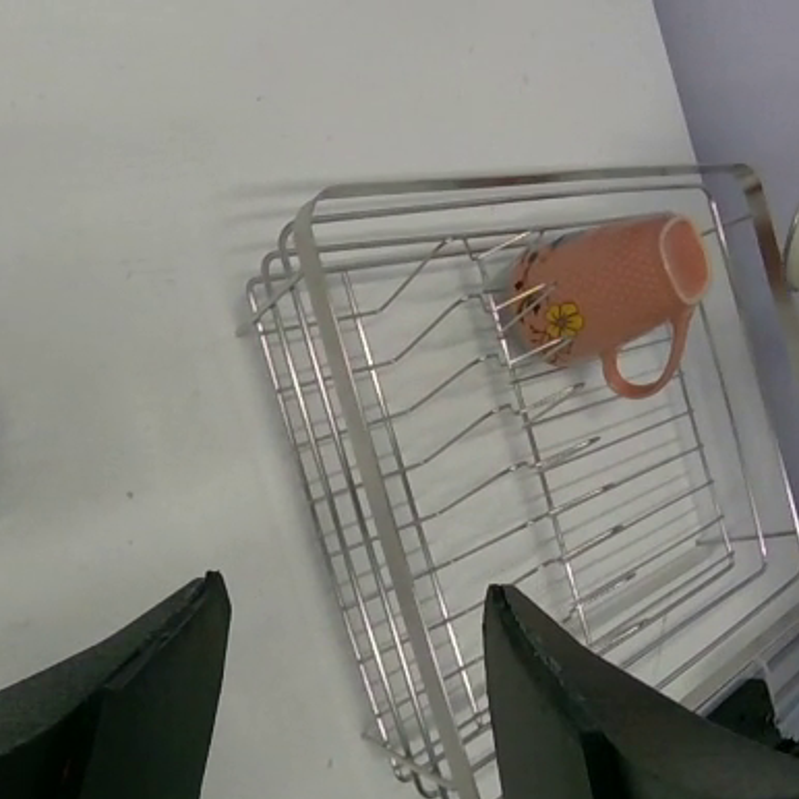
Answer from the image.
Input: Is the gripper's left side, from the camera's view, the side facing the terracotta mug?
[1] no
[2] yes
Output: 1
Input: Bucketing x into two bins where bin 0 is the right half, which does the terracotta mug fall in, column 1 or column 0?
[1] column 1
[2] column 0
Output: 2
